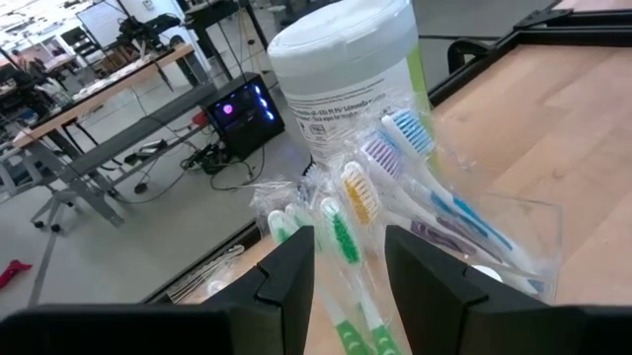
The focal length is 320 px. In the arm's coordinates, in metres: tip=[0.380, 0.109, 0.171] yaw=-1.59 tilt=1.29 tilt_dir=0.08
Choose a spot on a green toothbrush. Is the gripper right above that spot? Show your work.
Green toothbrush: at (343, 240)
Going straight down, the gripper lands: below the picture
Offset right in the picture ≈ -0.006 m
Offset up in the picture ≈ 0.020 m
Picture right, in the arm's axes = (cos(yaw), sin(yaw)) = (cos(-1.59), sin(-1.59)) = (-0.019, -1.000)
Picture up, in the arm's axes = (-sin(yaw), cos(yaw)) = (1.000, -0.019)
Move = offset right × picture right + offset up × picture up = -0.006 × (-0.019, -1.000) + 0.020 × (1.000, -0.019) = (0.020, 0.006) m
New position = tip + move = (0.380, 0.109) + (0.020, 0.006) = (0.400, 0.115) m
Distance to move = √(0.020² + 0.006²) = 0.021 m
Lined up (within 0.02 m)? 0.021 ≥ 0.02, so no
